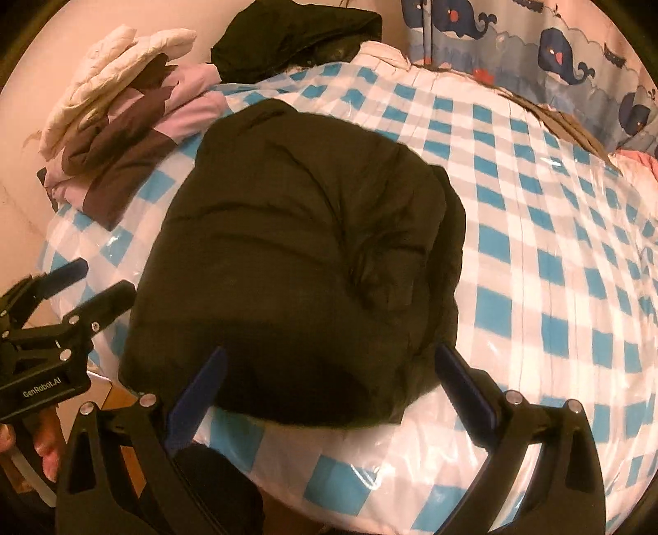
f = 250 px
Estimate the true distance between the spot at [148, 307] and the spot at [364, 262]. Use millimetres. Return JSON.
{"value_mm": 151}
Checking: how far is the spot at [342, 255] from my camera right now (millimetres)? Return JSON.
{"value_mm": 185}
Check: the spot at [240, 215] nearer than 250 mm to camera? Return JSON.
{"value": true}
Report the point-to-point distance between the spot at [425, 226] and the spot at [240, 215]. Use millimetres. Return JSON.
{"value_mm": 136}
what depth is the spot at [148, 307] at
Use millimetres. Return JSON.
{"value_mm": 138}
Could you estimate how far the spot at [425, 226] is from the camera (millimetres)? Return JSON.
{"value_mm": 177}
